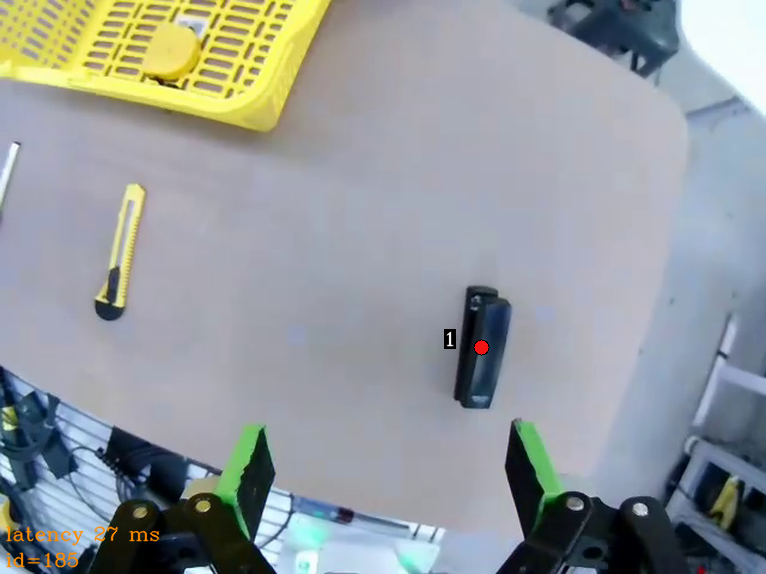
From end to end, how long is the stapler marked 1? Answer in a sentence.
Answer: I'd say 4.7 inches.
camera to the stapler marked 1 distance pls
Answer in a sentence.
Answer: The camera is 15.2 inches from the stapler marked 1.
